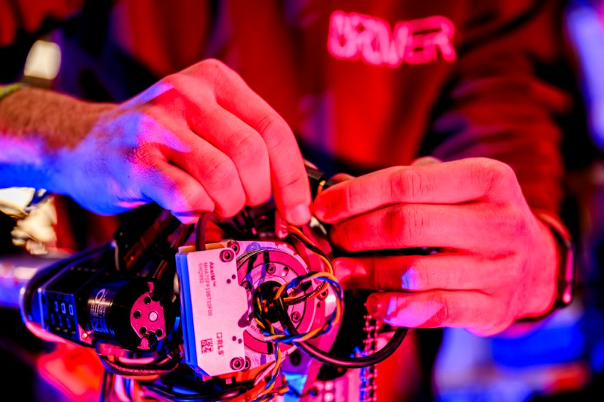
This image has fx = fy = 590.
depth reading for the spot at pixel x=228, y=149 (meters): 0.292
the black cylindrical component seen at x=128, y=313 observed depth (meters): 0.255
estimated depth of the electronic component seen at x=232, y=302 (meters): 0.262
